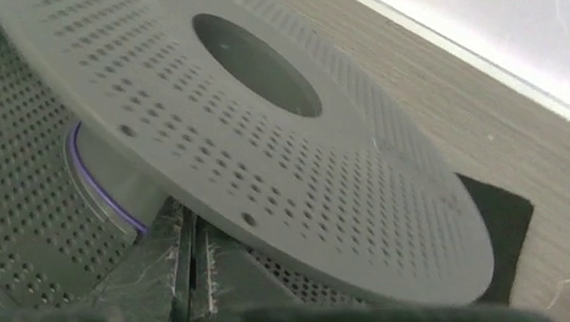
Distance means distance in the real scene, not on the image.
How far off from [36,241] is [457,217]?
0.130 m

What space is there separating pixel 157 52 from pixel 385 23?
0.542 meters

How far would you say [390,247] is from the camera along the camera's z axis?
0.475 ft

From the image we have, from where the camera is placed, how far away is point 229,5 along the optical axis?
0.214 metres

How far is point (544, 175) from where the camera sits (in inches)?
20.81

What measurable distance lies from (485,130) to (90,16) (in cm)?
48.1

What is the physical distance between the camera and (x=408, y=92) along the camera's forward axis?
584 millimetres

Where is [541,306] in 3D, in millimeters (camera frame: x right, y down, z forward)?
(185, 107, 450)

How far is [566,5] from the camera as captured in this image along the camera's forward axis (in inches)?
21.71

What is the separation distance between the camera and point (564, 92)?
595 millimetres

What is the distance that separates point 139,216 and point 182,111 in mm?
58

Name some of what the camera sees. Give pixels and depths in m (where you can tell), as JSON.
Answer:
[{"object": "flanges", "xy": [236, 113], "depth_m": 0.147}, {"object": "wire", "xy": [110, 202]}]

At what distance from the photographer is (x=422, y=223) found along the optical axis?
17.0 centimetres

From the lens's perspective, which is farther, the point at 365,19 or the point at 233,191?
the point at 365,19

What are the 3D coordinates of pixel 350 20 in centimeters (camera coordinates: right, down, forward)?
(7.1, -15.7, 65.2)

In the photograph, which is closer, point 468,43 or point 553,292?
point 553,292

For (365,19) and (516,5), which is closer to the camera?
(516,5)

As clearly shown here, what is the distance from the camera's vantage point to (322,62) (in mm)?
229
